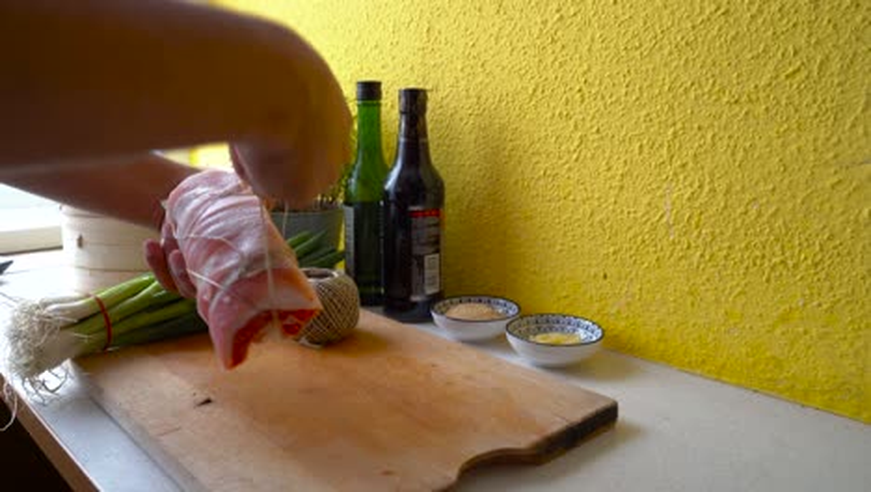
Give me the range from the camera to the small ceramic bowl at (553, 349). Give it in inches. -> 38.3 in.
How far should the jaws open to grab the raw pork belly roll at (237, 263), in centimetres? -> 8.3 cm.
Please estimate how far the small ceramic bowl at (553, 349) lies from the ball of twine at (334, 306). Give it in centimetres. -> 23.0 cm.
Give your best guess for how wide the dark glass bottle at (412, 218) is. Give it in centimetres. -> 6.7 cm.
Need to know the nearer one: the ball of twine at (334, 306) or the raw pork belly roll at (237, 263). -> The raw pork belly roll.
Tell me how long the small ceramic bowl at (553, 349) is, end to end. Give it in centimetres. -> 9.2 cm.
